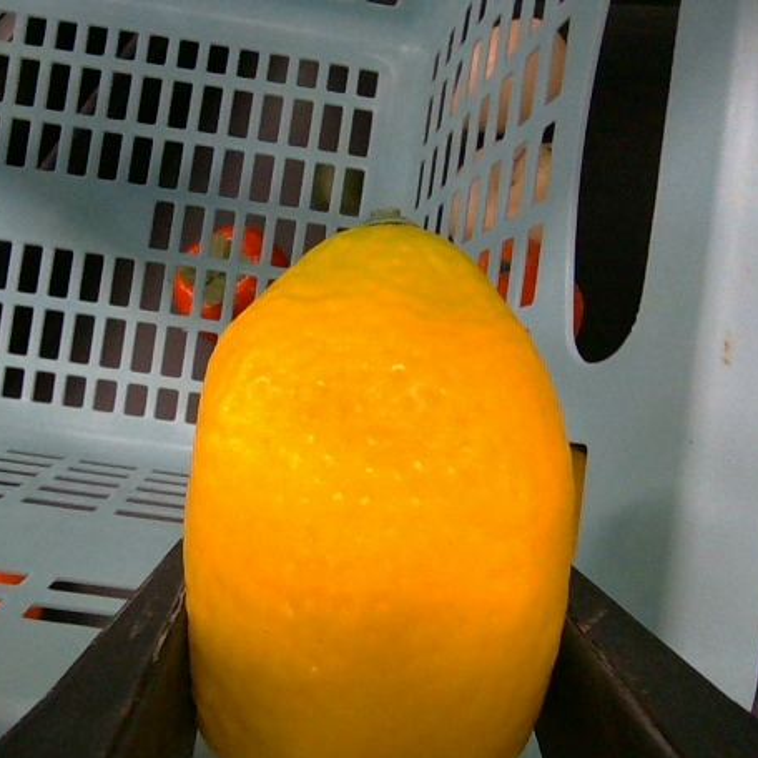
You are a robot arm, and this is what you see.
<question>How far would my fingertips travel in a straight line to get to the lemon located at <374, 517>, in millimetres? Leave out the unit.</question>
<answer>36</answer>
